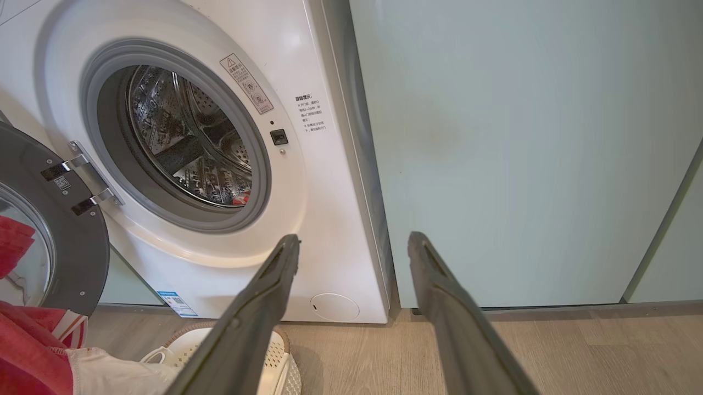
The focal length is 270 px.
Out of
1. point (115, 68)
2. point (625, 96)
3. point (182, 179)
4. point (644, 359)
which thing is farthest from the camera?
point (182, 179)

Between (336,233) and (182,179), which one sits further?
(182,179)

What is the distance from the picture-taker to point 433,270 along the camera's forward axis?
0.255 feet

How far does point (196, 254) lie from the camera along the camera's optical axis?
0.578 metres

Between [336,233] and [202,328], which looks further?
[202,328]

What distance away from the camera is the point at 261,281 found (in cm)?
7.5

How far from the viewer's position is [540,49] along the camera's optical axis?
0.278 metres

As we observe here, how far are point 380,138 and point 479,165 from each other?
0.463ft

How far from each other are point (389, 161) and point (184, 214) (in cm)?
43.7

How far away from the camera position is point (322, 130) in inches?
14.15

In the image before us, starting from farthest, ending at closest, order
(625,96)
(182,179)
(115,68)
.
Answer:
(182,179) > (115,68) > (625,96)

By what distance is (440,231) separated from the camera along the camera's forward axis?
0.438 m

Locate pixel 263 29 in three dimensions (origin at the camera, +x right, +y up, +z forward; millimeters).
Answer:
(-101, 196, 298)

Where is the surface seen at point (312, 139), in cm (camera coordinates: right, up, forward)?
(-5.4, 8.5, 36.9)

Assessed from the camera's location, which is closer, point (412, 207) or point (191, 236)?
point (412, 207)

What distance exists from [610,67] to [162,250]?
0.800 meters

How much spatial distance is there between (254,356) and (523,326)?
691 mm

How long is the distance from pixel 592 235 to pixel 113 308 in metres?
1.314

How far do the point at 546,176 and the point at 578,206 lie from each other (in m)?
0.078

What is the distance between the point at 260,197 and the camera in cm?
46.7

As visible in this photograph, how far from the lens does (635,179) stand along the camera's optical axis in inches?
13.65

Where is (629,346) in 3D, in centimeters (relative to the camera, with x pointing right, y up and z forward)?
(54.7, -28.8, 49.3)

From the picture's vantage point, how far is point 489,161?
359 mm
